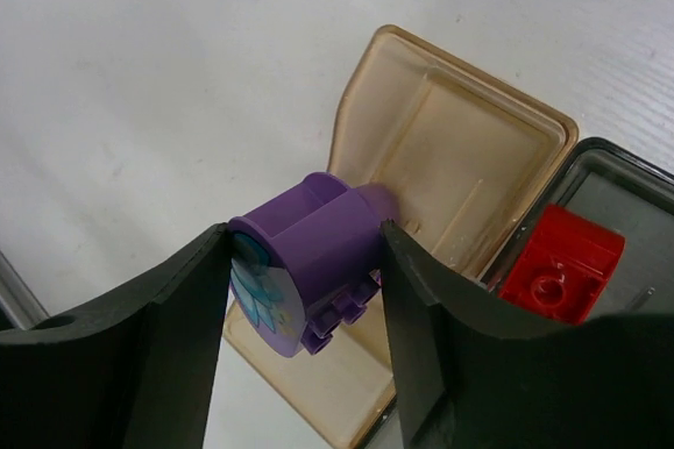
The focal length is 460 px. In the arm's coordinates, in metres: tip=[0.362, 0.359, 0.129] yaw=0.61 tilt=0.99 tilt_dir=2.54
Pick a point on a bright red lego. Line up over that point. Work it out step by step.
Bright red lego: at (565, 268)
Where the gripper would land: (306, 232)
Offset right in the image ≈ 0.073 m
Offset up in the image ≈ -0.019 m
Image right, in the arm's axes = (cos(yaw), sin(yaw)) = (cos(0.61), sin(0.61)) = (0.820, 0.573)
Image up, in the arm's axes = (-sin(yaw), cos(yaw)) = (-0.573, 0.820)
Move = offset right · image right + offset up · image up = 0.073 · (0.820, 0.573) + (-0.019) · (-0.573, 0.820) = (0.071, 0.026) m
New position = tip + move = (0.362, 0.359) + (0.071, 0.026) = (0.433, 0.385) m
Distance to move = √(0.071² + 0.026²) = 0.076 m
Lined up before moving (within 0.02 m)? 0.076 ≥ 0.02, so no
